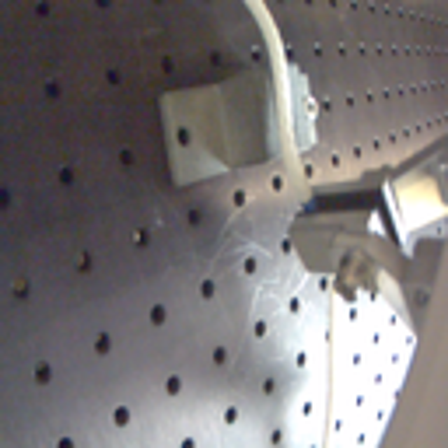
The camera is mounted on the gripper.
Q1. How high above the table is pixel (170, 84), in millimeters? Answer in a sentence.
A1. Measured up from the table, pixel (170, 84) is at 0 millimetres.

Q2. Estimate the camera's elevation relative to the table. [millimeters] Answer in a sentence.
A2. The camera is 134 millimetres above the table.

